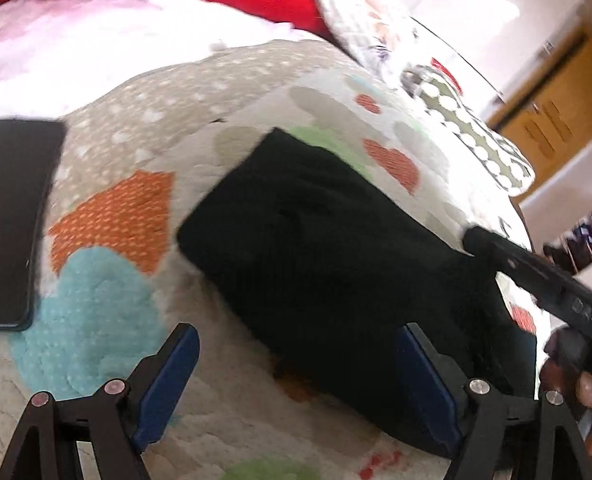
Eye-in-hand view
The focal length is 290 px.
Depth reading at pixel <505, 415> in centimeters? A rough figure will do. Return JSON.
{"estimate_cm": 5}

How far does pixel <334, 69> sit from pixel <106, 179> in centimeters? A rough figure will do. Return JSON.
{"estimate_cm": 44}

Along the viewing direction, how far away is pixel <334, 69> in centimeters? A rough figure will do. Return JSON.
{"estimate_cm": 46}

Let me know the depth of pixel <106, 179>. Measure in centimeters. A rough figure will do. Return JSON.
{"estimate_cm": 16}

